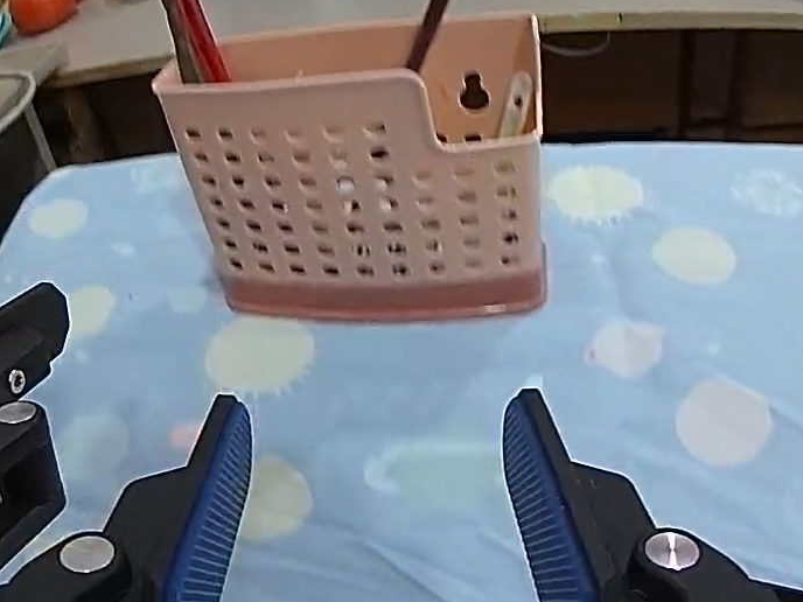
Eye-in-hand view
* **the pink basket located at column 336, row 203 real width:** 18.1cm
